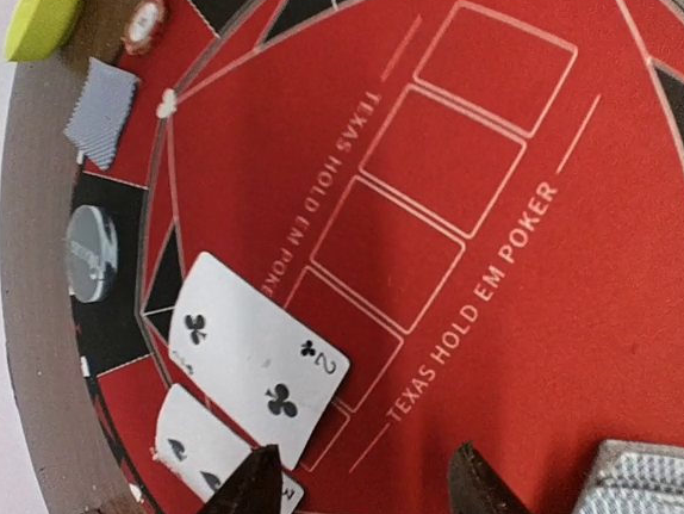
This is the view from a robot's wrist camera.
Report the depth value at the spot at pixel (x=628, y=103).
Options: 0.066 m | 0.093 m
0.093 m
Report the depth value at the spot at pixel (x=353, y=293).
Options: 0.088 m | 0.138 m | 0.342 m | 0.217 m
0.138 m
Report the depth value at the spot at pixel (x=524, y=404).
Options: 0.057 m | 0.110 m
0.110 m
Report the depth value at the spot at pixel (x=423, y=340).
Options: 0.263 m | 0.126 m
0.126 m
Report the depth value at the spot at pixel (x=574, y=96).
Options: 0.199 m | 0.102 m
0.102 m
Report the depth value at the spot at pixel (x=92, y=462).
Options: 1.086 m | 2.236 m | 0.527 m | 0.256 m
0.256 m
